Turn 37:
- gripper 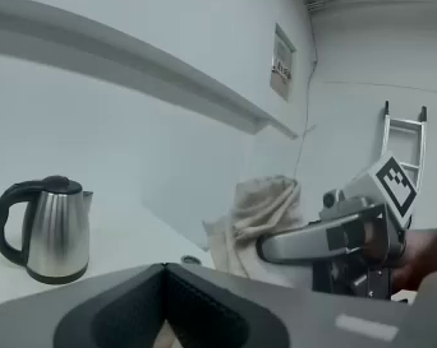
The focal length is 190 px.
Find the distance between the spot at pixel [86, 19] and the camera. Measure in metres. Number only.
0.427
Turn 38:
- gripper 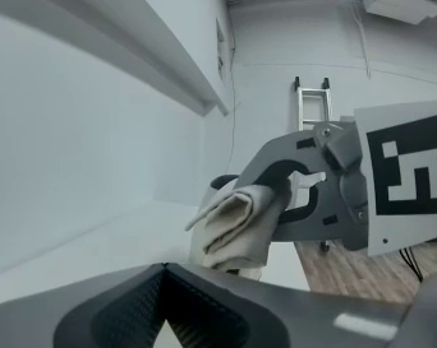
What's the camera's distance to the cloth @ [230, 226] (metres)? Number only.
0.156
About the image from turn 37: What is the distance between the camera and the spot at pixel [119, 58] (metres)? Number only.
0.664
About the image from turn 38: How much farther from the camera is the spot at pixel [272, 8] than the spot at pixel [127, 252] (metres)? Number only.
1.656
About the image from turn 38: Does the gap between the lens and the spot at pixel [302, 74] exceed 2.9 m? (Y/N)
N
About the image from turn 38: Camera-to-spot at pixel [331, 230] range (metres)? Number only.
0.154
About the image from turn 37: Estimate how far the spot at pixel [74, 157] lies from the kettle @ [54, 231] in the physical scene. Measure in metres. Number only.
0.478
